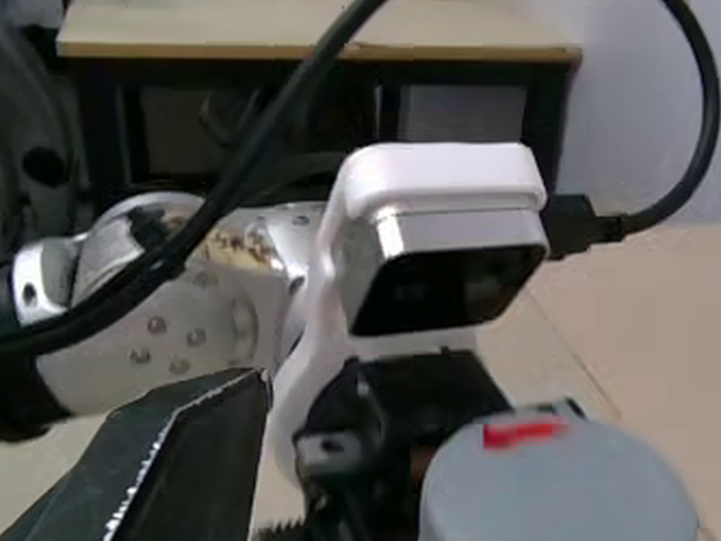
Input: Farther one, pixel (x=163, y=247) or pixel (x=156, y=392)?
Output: pixel (x=163, y=247)
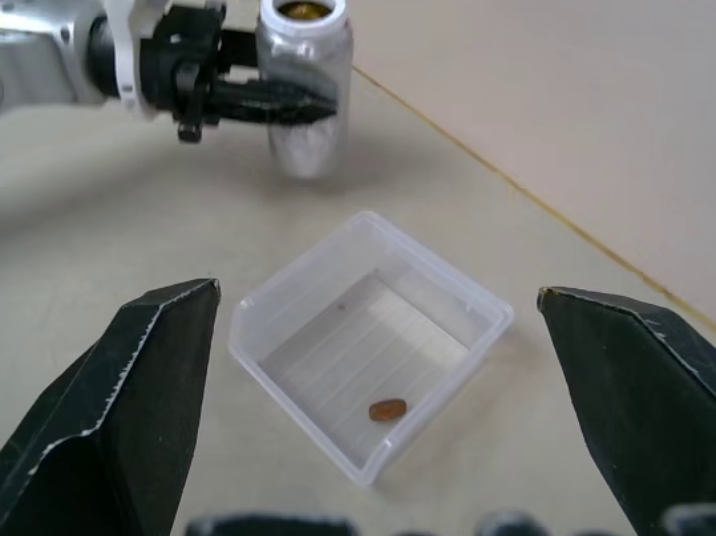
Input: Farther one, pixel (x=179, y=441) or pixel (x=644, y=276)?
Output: pixel (x=644, y=276)
